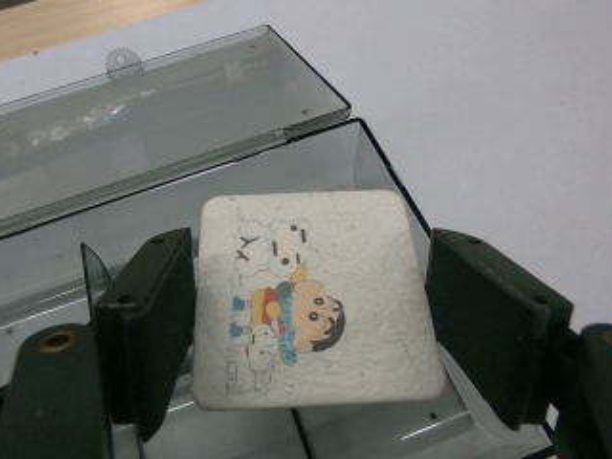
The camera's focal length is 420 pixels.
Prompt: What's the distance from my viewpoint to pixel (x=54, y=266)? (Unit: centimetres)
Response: About 16.8 cm.

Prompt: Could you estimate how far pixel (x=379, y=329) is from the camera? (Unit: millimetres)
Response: About 87 mm.

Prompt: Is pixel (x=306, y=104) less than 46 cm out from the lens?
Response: Yes.

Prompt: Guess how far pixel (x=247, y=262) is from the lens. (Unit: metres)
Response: About 0.092 m.

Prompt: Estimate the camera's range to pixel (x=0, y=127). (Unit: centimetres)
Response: About 21.7 cm.

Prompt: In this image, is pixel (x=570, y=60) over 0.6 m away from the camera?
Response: No.

